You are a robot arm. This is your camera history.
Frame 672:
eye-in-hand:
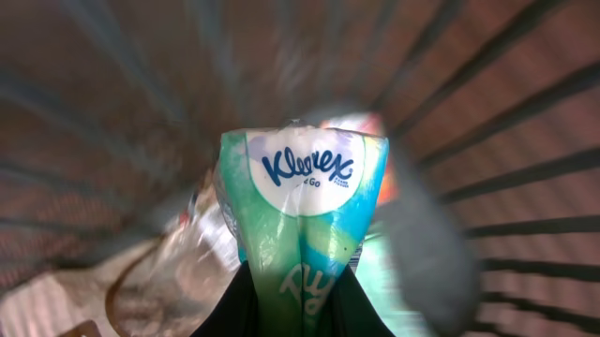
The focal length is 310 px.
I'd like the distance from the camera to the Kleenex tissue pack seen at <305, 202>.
Approximately 0.07 m.
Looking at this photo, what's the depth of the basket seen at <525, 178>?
The basket seen at <525, 178> sits about 0.18 m away.
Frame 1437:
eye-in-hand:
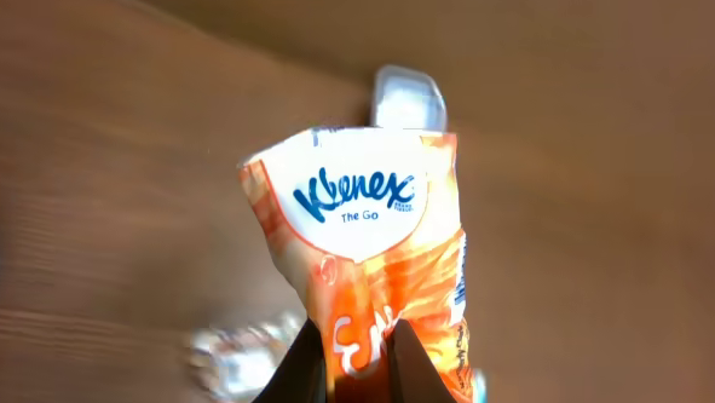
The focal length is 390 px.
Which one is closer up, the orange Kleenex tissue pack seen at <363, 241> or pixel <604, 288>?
The nearer one is the orange Kleenex tissue pack seen at <363, 241>.
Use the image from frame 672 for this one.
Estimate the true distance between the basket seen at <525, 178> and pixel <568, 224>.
That's roughly 0.03 m.
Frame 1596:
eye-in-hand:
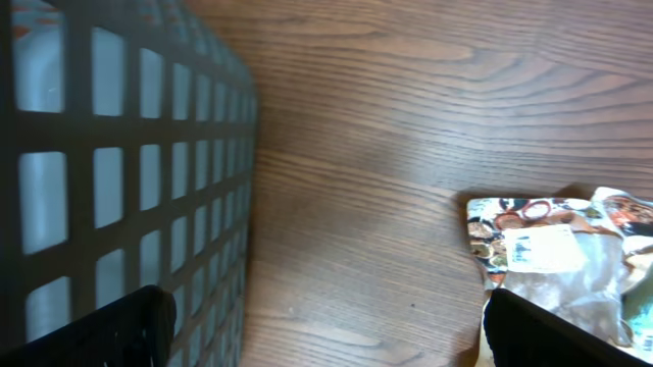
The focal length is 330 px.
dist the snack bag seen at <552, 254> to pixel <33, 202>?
I get 0.31 m.
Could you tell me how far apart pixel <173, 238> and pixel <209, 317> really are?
Approximately 0.09 m.
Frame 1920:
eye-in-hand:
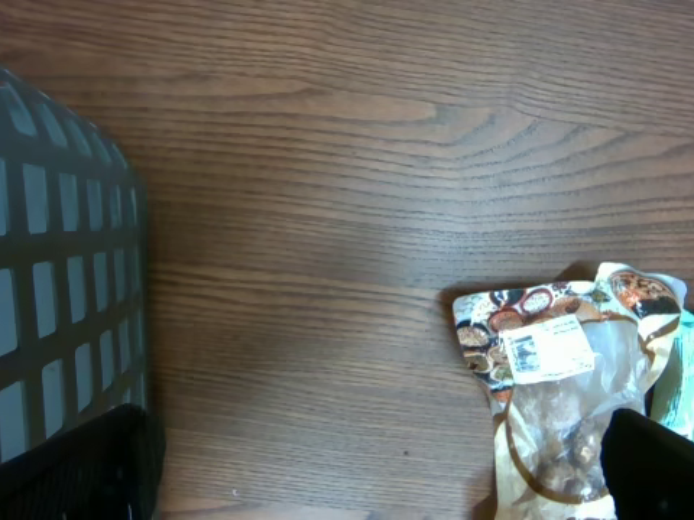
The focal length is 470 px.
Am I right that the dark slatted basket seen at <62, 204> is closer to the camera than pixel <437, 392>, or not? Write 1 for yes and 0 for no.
1
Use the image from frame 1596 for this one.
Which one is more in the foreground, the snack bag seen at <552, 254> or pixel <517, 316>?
Going with pixel <517, 316>.
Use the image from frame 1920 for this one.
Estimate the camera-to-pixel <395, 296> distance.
Maybe 0.32 m.
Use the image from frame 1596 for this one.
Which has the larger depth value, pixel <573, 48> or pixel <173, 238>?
That's pixel <573, 48>.
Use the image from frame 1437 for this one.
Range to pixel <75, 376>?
Around 0.39 m.
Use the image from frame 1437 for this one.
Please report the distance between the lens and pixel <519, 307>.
I'd estimate 0.57 m.
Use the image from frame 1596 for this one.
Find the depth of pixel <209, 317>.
0.22 m or so.
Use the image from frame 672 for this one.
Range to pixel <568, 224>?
Roughly 0.18 m.
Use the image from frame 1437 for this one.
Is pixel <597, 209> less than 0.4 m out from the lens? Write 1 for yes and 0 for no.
0
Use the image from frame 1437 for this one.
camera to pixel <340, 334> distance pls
Its depth is about 0.08 m.
